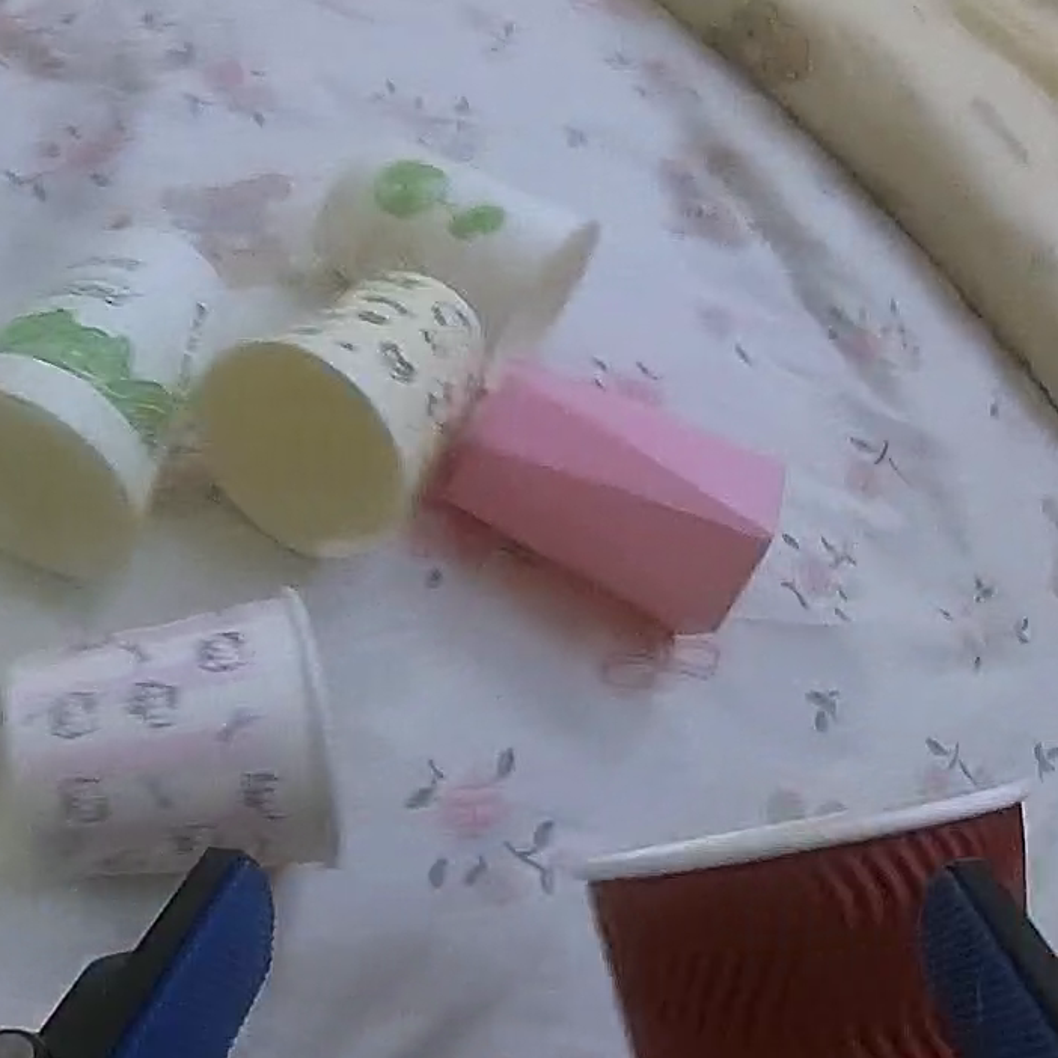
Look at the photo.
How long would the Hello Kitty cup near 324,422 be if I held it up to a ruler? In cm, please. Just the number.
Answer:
9.0
